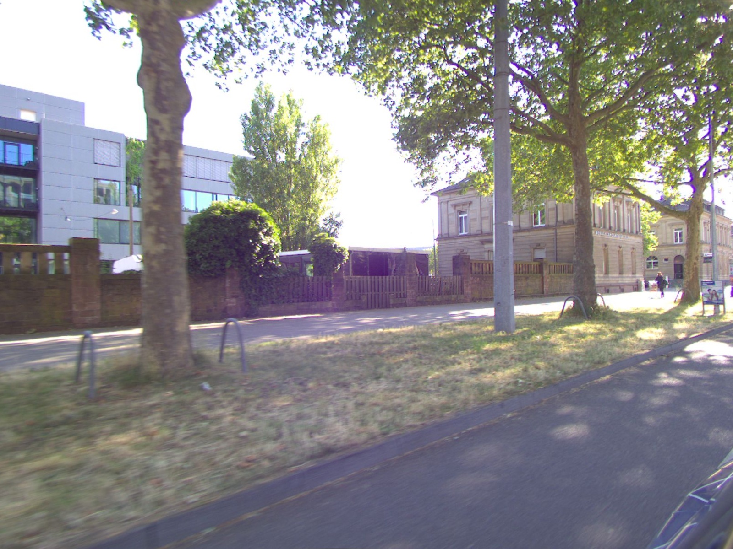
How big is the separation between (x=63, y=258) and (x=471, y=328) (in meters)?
11.5

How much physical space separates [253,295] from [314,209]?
15070mm

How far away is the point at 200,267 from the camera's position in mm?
14963

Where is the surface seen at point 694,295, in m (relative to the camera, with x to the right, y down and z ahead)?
(17.04, 1.03, 24.88)

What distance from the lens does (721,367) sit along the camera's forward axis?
7.51 meters

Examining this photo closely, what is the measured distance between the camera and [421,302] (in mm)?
22655

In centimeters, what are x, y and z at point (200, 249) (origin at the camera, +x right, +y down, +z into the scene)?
(-561, -80, 1502)

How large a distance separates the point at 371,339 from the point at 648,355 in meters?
5.01

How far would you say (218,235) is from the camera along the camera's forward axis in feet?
49.7

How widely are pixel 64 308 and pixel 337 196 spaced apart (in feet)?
75.4

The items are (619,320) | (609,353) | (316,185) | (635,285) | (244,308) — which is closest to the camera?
(609,353)

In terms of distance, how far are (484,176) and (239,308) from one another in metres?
11.9

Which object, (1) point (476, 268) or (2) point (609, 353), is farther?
(1) point (476, 268)

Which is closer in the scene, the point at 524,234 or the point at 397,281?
the point at 397,281

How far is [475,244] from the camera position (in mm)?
41883

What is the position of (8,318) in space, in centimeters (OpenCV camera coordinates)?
(-935, 110, 1132)

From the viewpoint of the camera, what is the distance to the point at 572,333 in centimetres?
1085

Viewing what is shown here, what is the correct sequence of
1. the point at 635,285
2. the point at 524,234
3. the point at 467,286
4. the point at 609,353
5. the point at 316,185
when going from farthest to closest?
the point at 635,285, the point at 524,234, the point at 316,185, the point at 467,286, the point at 609,353

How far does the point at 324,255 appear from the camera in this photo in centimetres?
1862

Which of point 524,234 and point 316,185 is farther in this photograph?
point 524,234

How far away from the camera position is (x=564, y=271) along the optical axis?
3418cm

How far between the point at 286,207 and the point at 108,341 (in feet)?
80.5

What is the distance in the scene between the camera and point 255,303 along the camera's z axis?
16.2 metres
